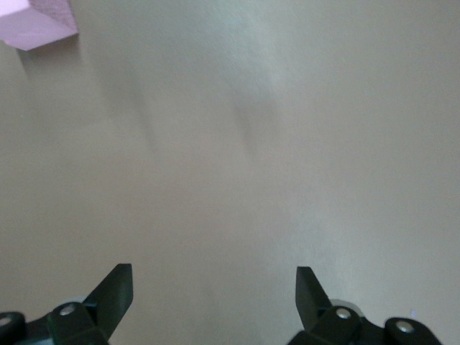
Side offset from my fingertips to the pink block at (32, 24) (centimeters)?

left by 16.6 cm

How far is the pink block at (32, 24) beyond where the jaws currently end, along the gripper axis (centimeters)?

9.7 cm

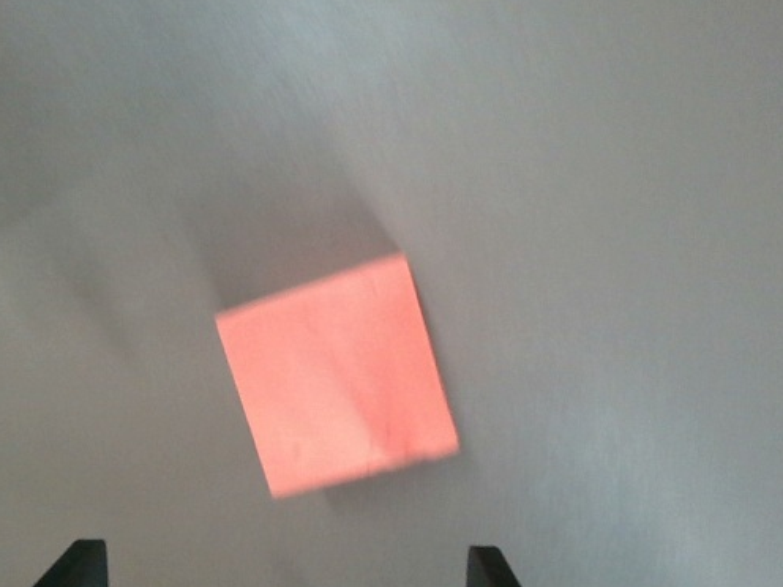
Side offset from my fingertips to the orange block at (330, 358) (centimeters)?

right by 1.1 cm

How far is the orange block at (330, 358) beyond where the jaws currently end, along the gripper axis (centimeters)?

2.8 cm

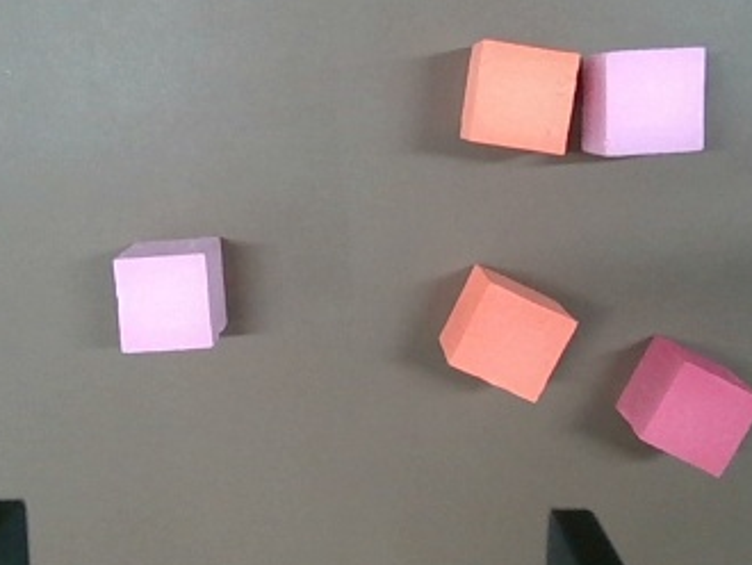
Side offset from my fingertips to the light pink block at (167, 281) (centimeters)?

left by 10.2 cm

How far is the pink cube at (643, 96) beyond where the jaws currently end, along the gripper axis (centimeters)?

38.0 cm

